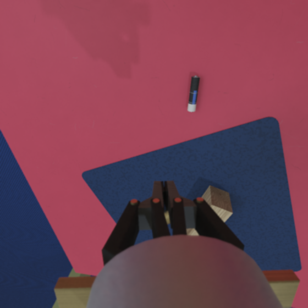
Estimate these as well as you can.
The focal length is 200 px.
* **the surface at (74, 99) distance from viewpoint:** 29.9 centimeters
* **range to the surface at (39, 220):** 177.9 centimeters
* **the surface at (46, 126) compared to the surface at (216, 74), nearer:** the surface at (216, 74)
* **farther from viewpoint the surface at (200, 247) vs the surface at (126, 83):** the surface at (126, 83)
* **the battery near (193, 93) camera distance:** 25.2 centimeters
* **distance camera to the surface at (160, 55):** 24.5 centimeters
